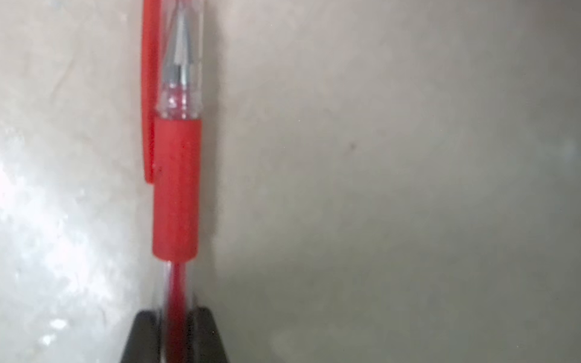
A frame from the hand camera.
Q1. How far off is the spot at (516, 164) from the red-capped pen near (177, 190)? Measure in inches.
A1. Somewhere around 3 inches.

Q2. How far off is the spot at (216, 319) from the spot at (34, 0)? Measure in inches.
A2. Somewhere around 3 inches.

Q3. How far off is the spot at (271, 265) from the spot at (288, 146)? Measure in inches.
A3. Somewhere around 1 inch.

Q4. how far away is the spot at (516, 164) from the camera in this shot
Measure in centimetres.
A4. That's 10 centimetres.

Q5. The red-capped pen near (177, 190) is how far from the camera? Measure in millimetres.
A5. Approximately 87 millimetres.

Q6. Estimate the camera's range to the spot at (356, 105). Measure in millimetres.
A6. Depth: 97 millimetres.

